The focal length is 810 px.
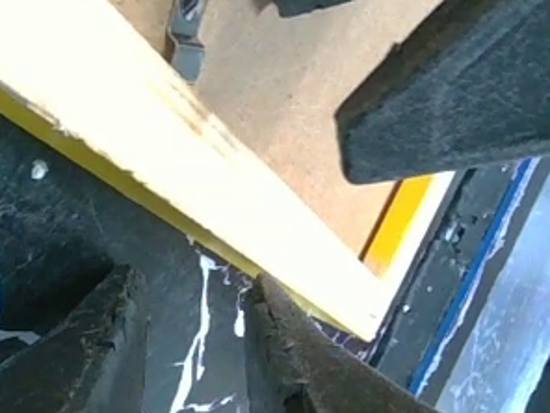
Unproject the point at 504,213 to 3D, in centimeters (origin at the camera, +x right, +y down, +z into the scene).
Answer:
(11.1, 0.3, 40.4)

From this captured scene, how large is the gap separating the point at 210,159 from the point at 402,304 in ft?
0.69

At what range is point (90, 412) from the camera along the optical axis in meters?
0.09

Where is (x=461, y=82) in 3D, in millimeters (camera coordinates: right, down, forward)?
(22, -15, 96)

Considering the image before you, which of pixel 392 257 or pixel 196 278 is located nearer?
pixel 196 278

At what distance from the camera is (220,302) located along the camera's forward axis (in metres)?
0.18

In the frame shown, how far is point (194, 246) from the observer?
166mm

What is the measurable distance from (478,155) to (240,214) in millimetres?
52

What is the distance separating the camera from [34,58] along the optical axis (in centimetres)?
9.3

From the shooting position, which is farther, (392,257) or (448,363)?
(448,363)

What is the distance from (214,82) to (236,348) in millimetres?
85

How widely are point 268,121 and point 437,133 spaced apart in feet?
0.20

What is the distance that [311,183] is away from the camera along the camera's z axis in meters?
0.18

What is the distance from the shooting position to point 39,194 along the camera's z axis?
121 millimetres

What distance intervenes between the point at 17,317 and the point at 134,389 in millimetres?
24

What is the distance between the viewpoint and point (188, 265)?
6.56 inches

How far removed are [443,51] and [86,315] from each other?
2.44 inches

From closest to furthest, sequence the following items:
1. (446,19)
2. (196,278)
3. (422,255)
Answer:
(446,19), (196,278), (422,255)

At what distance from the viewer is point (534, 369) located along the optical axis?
31.60 inches

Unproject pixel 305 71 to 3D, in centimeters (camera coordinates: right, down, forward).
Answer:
(0.6, -2.7, 16.5)

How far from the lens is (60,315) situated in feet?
0.45

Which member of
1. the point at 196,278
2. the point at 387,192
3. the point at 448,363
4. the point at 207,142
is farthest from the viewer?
the point at 448,363

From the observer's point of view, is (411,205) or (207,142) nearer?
(207,142)
